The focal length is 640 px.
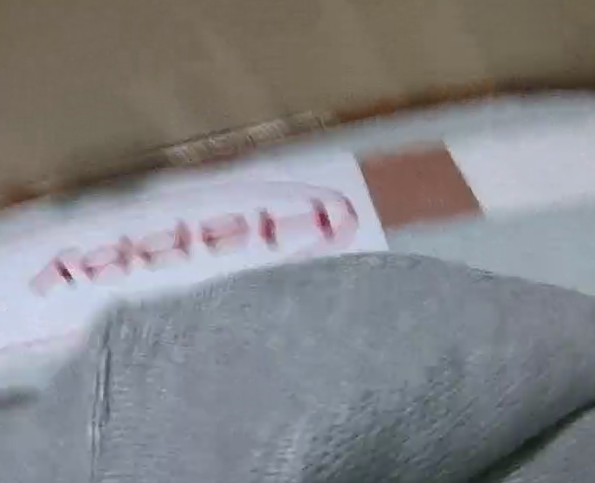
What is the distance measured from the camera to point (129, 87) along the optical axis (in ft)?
1.167

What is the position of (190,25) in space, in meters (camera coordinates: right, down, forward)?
(-0.052, -0.120, 0.339)

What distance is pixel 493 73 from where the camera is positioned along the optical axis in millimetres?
359

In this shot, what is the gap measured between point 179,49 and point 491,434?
0.298m

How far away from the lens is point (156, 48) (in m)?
0.345

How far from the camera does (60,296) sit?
263 mm

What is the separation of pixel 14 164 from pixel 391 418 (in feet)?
1.140

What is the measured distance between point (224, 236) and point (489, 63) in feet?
0.641

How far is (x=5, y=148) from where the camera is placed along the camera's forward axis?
1.209 feet

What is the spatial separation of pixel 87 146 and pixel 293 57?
132 mm

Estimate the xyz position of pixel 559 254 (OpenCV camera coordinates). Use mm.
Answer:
(95, 1, 221)

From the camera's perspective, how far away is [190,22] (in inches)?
13.30

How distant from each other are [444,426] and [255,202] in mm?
205

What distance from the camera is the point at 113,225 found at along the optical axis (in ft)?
0.995

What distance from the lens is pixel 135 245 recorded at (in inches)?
11.11

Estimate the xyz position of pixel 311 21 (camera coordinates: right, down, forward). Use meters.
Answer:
(0.012, -0.120, 0.341)

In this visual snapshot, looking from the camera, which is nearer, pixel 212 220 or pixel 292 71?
pixel 212 220

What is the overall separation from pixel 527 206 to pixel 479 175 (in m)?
0.032

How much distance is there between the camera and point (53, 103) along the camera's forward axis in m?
0.356
